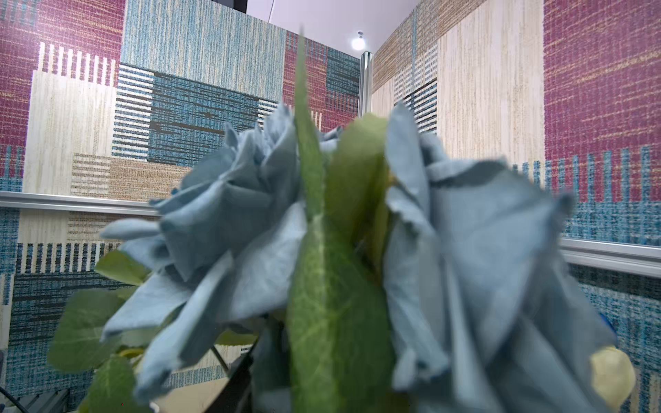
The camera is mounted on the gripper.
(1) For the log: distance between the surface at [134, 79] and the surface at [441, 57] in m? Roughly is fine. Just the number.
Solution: 0.74
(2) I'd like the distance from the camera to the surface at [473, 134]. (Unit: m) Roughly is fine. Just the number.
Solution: 0.46
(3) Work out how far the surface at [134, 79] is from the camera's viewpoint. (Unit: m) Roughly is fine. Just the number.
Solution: 0.57
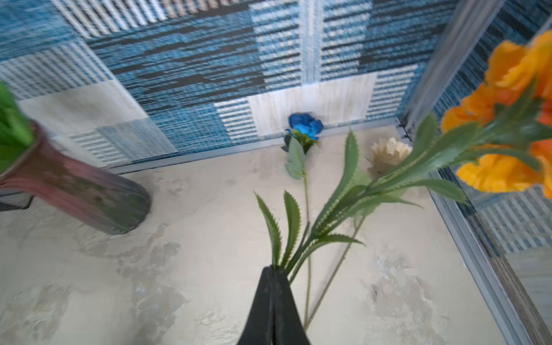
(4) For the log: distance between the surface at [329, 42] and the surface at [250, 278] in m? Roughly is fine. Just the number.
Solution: 0.39
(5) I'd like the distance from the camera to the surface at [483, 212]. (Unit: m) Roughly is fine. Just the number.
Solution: 0.32
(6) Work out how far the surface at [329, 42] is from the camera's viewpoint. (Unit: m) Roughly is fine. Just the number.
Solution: 0.32
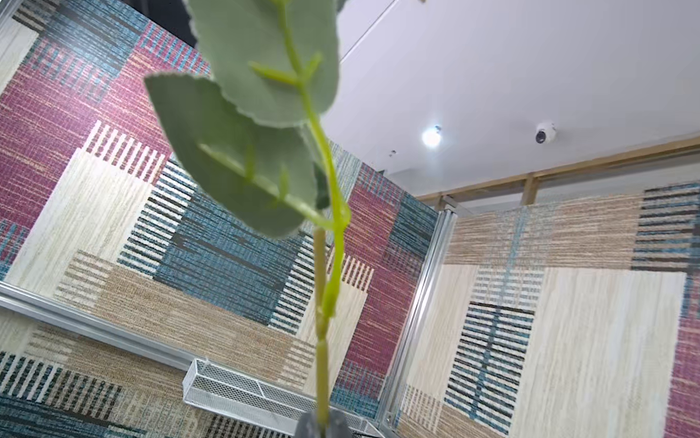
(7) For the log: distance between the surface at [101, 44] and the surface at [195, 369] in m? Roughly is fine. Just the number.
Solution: 0.59
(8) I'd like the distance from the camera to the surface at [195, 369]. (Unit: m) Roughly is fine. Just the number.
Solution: 0.62
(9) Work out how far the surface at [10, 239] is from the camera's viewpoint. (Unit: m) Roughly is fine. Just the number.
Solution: 0.55
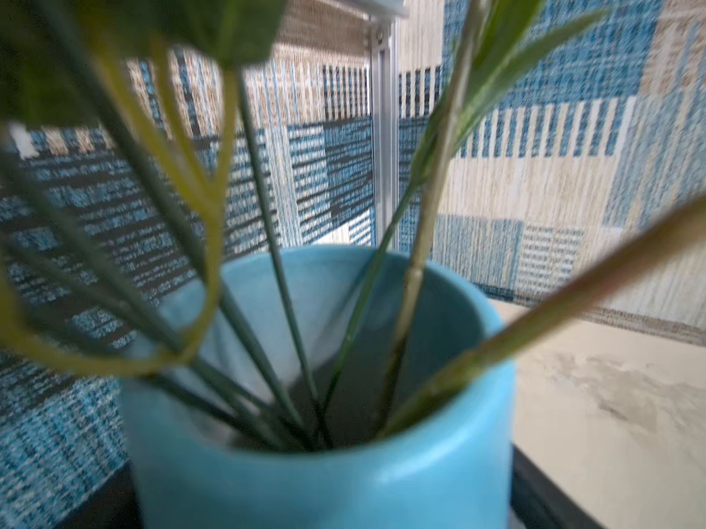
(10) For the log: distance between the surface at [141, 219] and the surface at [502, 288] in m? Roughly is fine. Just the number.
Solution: 0.51
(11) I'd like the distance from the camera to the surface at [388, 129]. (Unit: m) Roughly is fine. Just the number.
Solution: 0.48
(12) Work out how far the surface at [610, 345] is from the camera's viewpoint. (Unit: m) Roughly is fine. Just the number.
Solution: 0.37
